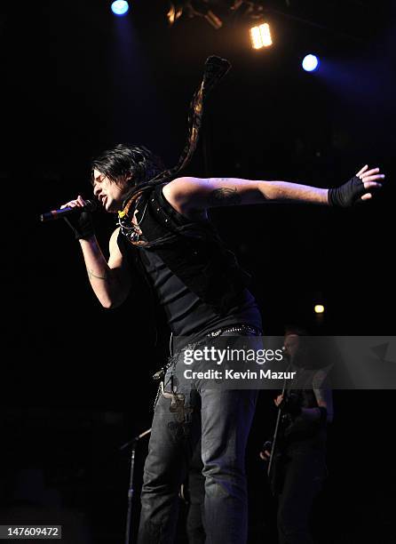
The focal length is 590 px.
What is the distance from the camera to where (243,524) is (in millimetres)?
1849

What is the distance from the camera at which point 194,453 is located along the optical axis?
123 inches

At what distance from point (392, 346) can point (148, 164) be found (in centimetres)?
520

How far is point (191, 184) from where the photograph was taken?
6.75 ft

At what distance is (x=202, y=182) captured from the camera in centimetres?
208

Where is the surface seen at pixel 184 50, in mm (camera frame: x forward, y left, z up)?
(5746, 134, 2157)

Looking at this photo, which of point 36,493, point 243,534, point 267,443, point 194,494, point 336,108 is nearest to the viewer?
point 243,534

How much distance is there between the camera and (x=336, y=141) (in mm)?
6598

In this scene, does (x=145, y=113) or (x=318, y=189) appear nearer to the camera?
(x=318, y=189)

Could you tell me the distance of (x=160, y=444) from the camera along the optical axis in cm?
211

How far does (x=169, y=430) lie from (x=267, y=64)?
189 inches

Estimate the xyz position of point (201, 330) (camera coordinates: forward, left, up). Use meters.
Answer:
(2.16, -0.01, -0.21)

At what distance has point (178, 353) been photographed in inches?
86.3

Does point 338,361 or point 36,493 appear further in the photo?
point 338,361

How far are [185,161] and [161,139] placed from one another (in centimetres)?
406

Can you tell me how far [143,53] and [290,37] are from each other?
56.7 inches

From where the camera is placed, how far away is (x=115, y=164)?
2.42m

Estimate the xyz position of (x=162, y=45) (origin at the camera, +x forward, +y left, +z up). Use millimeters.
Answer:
(5703, 339, 2184)

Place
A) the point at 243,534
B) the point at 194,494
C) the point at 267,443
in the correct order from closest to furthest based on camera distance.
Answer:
the point at 243,534 < the point at 194,494 < the point at 267,443

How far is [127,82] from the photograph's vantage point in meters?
5.89

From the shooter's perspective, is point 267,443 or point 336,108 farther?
point 336,108

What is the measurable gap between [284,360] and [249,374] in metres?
2.65

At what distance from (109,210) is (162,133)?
4.01 metres
